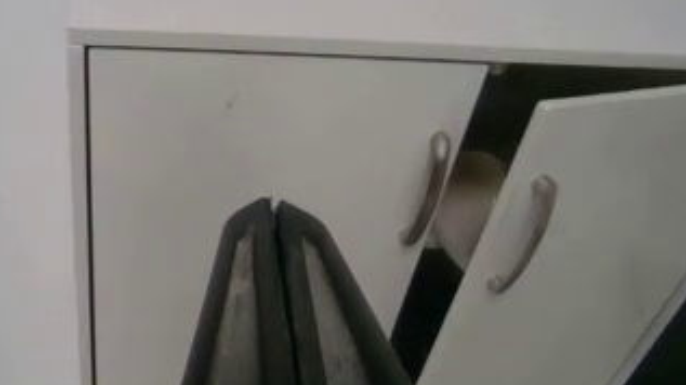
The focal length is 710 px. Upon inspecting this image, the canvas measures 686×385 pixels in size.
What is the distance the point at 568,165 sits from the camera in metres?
0.466

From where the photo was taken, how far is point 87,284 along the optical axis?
0.413m

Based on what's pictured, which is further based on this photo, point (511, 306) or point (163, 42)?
point (511, 306)

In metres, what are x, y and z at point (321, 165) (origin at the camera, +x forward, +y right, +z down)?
(0.423, -0.015, -0.016)

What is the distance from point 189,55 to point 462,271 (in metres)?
0.252

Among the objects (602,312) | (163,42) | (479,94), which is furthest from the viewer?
(602,312)

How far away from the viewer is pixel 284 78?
0.383 metres

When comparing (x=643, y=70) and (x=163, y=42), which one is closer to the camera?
(x=163, y=42)

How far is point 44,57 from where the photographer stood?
594 mm

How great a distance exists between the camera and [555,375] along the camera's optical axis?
0.621 metres

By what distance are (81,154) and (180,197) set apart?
0.213ft

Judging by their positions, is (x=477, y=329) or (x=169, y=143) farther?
(x=477, y=329)

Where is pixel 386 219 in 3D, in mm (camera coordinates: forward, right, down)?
(464, 25, 18)

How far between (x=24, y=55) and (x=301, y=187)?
1.048 ft

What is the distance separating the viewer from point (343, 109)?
40.6 centimetres

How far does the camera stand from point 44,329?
0.770 meters

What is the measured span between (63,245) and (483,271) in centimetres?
43.2

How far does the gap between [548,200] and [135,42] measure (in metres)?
0.274

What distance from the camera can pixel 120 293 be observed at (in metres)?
0.430

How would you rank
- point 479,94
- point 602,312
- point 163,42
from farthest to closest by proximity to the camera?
1. point 602,312
2. point 479,94
3. point 163,42

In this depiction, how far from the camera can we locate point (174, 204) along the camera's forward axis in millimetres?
405

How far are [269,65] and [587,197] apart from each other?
0.237m

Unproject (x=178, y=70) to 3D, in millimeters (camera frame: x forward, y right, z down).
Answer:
(359, -85, -63)
